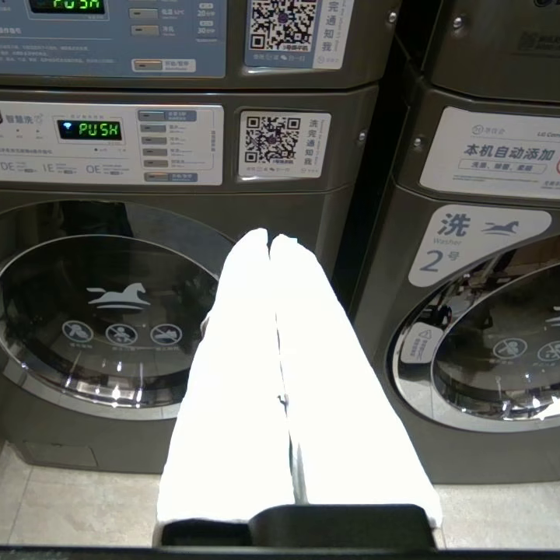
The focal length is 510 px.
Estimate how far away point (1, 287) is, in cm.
79.4
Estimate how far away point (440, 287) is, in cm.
75.0
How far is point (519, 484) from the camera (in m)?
1.250
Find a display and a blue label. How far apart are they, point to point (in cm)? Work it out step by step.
Display: pixel (75, 129), depth ≈ 56.9 cm
Blue label: pixel (15, 37), depth ≈ 49.7 cm
Offset in the image plane ≈ 7.8 cm
Depth offset = 56.9 − 49.7 = 7.2 cm
Total distance = √(offset in the image plane² + depth offset²) = √(7.8² + 7.2²) = 10.6 cm
